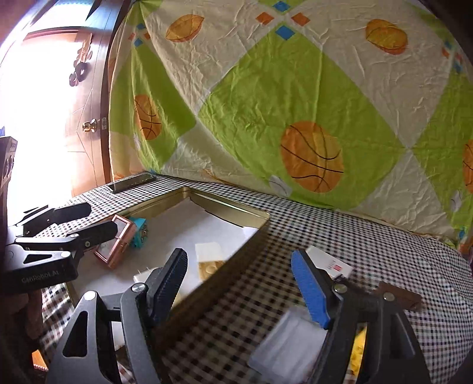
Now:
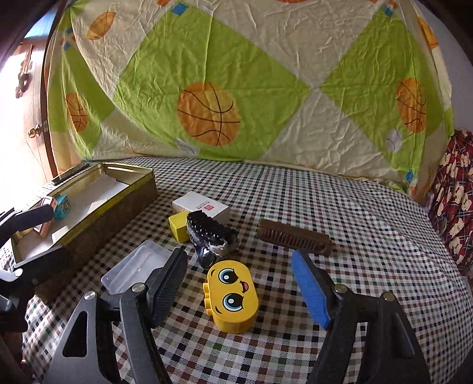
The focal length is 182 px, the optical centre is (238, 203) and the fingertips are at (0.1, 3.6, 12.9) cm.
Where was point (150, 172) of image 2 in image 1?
[268, 217]
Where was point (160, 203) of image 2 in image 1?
[272, 252]
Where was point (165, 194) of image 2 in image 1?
[272, 241]
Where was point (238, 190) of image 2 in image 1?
[342, 245]
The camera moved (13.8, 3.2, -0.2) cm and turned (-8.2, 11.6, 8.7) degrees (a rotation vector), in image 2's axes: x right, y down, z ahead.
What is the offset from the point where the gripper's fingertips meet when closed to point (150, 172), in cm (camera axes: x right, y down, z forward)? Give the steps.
Match in image 1: (268, 217)
Lens distortion: too large to triangulate
Estimated depth ≈ 27.4 cm
Right of the camera ≈ -14.7 cm
Down from the camera ≈ -5.2 cm
Offset = (right, down, depth) − fingertips = (-14.7, -5.2, 27.4) − (0.1, 3.6, 12.9) = (-14.8, -8.8, 14.5) cm
Between the fingers? no
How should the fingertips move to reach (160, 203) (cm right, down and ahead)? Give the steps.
Match in image 1: (272, 252)
Lens distortion: too large to triangulate
Estimated depth ≈ 29.0 cm
Right of the camera ≈ -13.3 cm
Down from the camera ≈ 0.0 cm
Offset = (right, down, depth) − fingertips = (-13.3, 0.0, 29.0) − (0.1, 3.6, 12.9) = (-13.4, -3.6, 16.1) cm
Between the fingers? no
